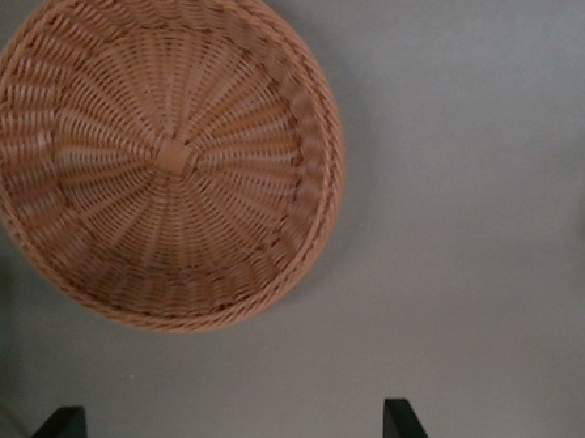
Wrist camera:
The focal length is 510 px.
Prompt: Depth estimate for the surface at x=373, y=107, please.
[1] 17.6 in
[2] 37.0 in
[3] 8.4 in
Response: 1

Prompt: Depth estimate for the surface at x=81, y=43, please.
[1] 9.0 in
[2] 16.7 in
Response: 2

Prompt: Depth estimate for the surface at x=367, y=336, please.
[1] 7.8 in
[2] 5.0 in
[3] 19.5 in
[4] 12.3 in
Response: 3

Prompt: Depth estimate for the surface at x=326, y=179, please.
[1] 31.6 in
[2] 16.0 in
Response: 2

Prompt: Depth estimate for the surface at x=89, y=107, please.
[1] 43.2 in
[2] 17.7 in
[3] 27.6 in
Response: 2

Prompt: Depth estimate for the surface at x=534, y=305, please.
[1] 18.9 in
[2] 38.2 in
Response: 1

